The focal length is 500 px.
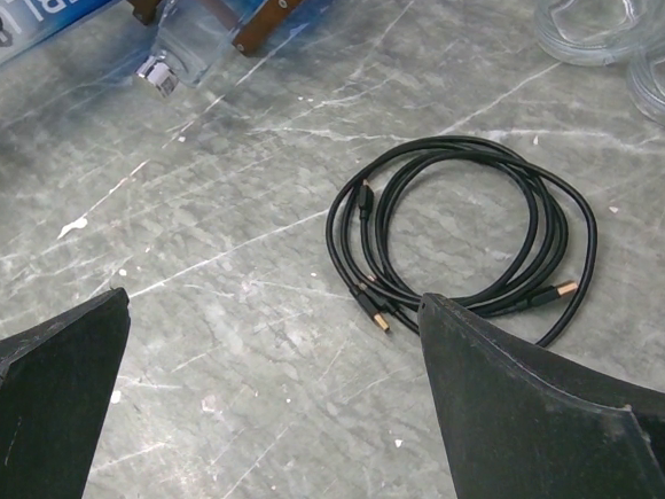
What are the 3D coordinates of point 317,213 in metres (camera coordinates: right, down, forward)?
(-0.014, -0.029, 0.410)

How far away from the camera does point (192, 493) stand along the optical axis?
33.6cm

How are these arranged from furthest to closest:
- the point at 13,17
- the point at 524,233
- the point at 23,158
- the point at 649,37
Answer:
the point at 23,158 > the point at 13,17 > the point at 649,37 > the point at 524,233

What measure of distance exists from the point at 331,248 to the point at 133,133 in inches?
10.18

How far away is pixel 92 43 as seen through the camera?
22.43 inches

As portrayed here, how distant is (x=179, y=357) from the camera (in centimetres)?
38.0

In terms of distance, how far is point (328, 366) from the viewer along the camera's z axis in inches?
14.03

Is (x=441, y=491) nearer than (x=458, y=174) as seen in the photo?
Yes

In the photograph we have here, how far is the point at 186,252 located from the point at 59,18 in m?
0.26

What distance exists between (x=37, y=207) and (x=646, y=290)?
0.52m

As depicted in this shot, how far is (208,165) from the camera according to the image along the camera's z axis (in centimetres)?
45.4

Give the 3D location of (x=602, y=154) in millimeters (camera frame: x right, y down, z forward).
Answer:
(200, -71, 385)

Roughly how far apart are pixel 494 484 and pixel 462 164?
33.4 cm

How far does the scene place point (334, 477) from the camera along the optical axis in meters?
0.33

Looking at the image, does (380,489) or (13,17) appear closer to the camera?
(380,489)

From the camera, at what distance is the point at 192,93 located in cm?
49.8

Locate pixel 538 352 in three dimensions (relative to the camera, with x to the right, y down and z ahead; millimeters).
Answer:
(39, 20, 100)

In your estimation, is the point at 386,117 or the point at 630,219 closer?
the point at 630,219

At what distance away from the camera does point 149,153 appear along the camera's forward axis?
0.47 m

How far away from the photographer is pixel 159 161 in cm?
46.9

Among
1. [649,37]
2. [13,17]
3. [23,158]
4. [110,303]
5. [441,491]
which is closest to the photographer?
[110,303]

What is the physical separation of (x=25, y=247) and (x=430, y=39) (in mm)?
433

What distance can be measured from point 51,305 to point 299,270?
23.0cm
